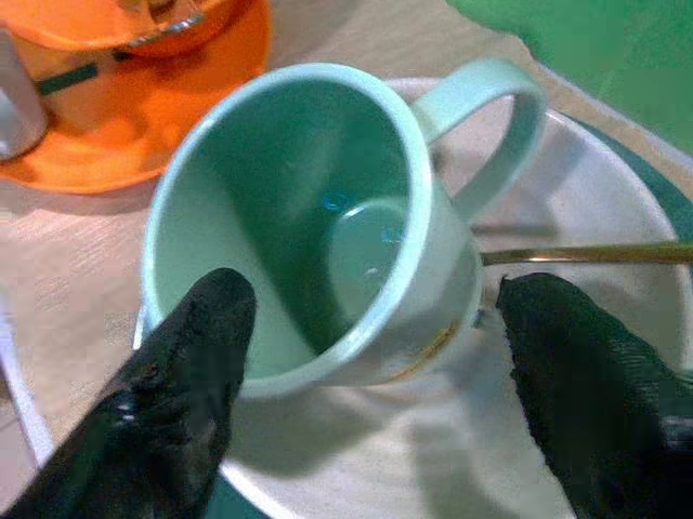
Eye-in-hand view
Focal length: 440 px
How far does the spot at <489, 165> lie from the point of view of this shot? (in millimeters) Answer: 145
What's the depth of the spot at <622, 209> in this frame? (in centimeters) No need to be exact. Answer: 15
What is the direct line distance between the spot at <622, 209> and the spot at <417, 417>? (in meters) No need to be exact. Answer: 0.10
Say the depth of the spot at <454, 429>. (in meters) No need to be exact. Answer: 0.15
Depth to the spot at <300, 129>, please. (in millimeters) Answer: 132
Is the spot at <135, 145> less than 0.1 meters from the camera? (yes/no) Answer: No.
